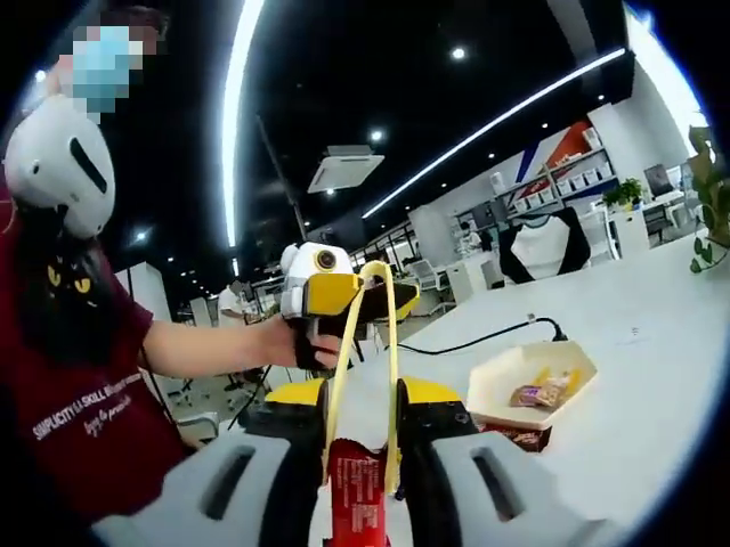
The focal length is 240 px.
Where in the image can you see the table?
(638, 332)

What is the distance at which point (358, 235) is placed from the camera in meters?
2.055

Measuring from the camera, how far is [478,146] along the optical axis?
382.6cm

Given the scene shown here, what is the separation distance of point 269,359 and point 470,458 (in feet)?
0.841

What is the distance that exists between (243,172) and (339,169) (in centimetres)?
132.6

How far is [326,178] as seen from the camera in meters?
3.191

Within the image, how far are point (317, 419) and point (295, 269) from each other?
0.195m

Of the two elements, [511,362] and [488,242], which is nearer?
[511,362]

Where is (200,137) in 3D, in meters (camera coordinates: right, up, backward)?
(-1.719, 1.438, -1.826)

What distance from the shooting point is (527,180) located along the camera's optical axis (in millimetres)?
3703

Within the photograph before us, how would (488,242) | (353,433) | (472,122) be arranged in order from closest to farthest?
1. (353,433)
2. (472,122)
3. (488,242)

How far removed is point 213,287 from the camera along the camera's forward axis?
5160 millimetres

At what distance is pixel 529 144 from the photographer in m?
3.551

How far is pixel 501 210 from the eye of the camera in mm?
3445

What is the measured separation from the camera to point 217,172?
2509 mm

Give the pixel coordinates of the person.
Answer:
[80, 332]

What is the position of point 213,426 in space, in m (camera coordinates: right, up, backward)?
(-0.659, -0.690, -0.753)

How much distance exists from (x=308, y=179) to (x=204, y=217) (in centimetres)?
185.1

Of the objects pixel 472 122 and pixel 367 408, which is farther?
pixel 472 122
